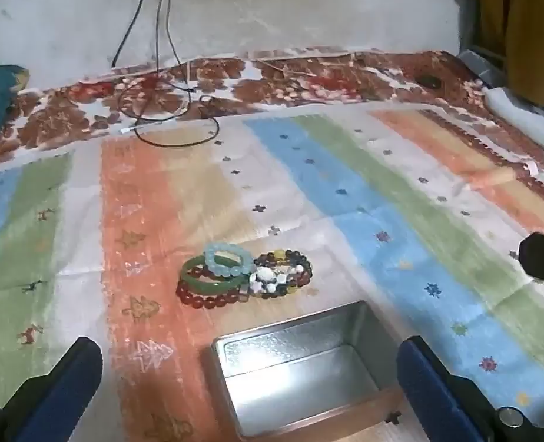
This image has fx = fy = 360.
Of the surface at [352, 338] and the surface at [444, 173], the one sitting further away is the surface at [444, 173].
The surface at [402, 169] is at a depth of 0.66 m.
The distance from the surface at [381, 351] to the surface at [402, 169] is 0.46 m.
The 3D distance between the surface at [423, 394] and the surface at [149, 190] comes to 0.54 m.
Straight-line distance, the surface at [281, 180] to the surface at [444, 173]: 0.34 m.
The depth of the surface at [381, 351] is 0.29 m.
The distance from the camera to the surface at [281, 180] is 0.60 m.
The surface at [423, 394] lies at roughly 0.09 m from the camera.
